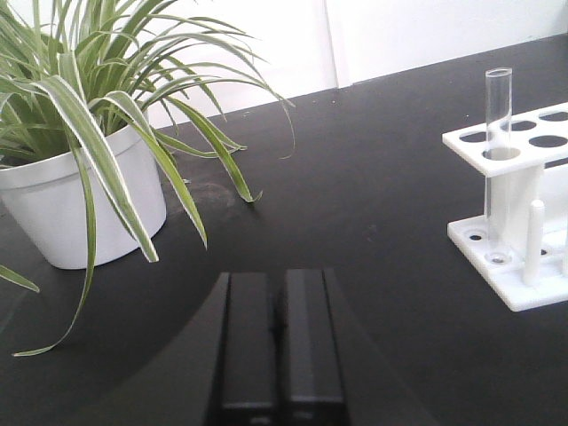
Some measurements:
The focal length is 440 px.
[request] I want to know how far point (86, 351) is from the camera.
(A) 35 cm (B) 76 cm (C) 52 cm
[reply] A
[request] I need to know: is point (97, 322) nearer the camera than point (209, 177) is?
(A) No (B) Yes
[reply] B
[request] Estimate the camera's range to point (214, 169).
(A) 62 cm (B) 29 cm (C) 13 cm
[reply] A
[request] ok so point (317, 57) and point (387, 112), which one is further away from the camera in this shot
(A) point (387, 112) (B) point (317, 57)
[reply] B
[request] From the camera, how far is point (427, 89)?
(A) 39 cm (B) 73 cm (C) 134 cm
[reply] B
